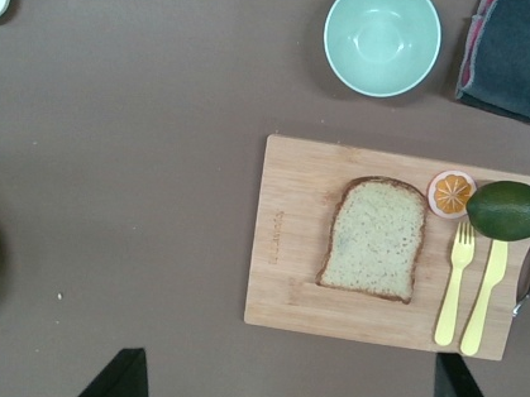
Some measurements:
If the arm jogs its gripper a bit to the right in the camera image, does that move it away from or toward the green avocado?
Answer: toward
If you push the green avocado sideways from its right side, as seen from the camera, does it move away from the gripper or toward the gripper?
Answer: toward the gripper
